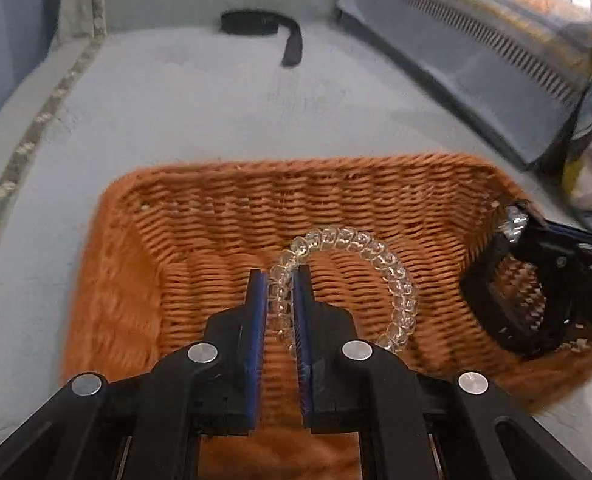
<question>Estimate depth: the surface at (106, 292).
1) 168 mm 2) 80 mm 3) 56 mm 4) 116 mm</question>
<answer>1</answer>
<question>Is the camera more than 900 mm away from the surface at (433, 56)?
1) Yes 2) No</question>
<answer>2</answer>
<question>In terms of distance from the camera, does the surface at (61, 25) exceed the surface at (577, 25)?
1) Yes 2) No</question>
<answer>1</answer>
